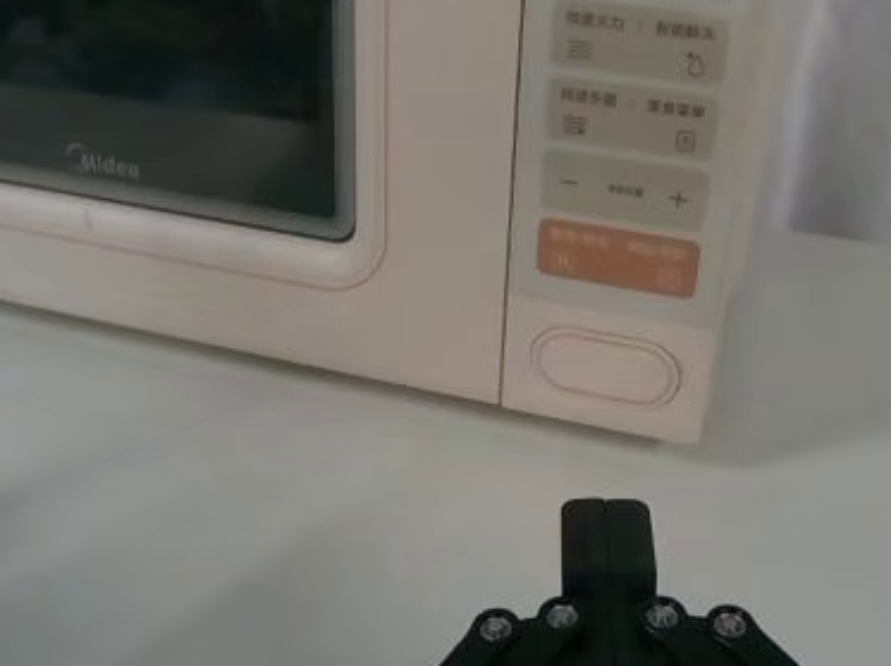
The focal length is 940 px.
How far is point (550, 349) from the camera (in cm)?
36.6
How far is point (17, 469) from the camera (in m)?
0.346
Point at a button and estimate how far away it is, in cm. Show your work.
Pixel: (610, 366)
Opposite edges: (534, 351), (680, 380)
Size in pixels = √((680 - 534)² + (380 - 351)²) = 149 px
Actual size ≈ 5.7 cm
Depth = focal length · actual size / size in pixels = 940 · 5.7 / 149 = 36.0 cm
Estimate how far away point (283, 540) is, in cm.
32.4
